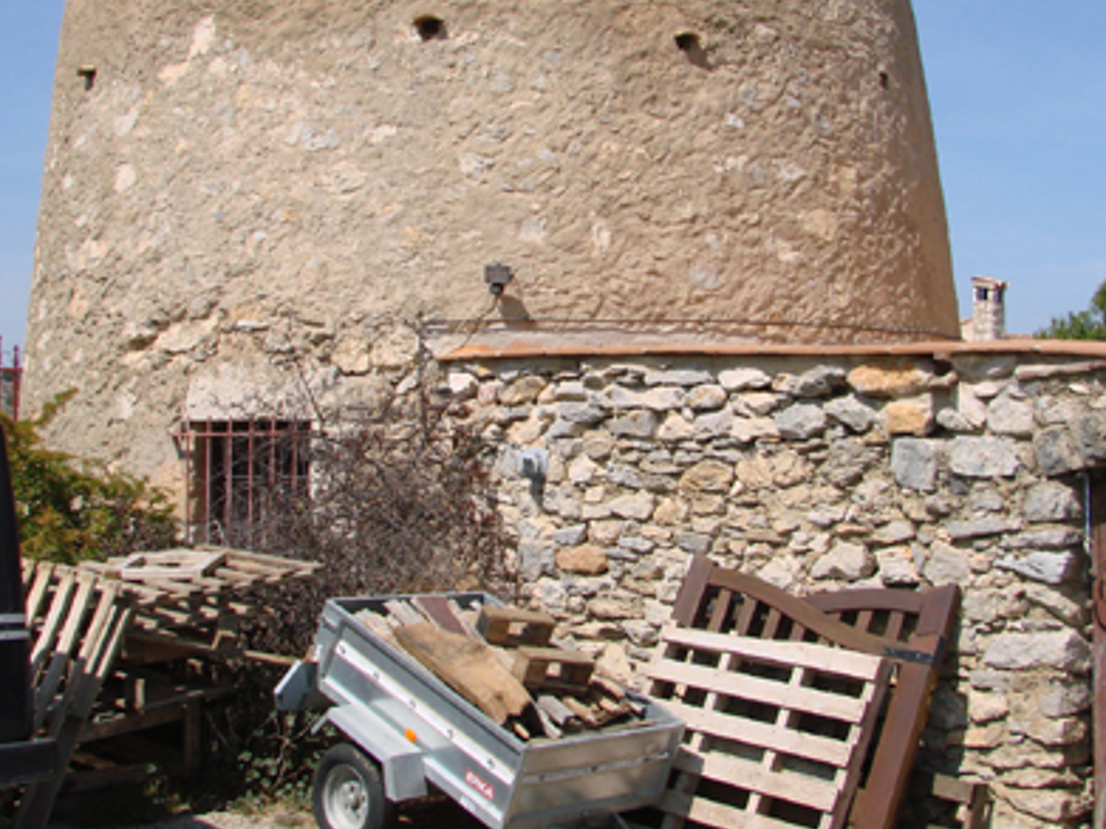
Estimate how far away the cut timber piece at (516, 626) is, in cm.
637.1
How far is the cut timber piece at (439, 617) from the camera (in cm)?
653.9
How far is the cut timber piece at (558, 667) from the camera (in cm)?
599.4
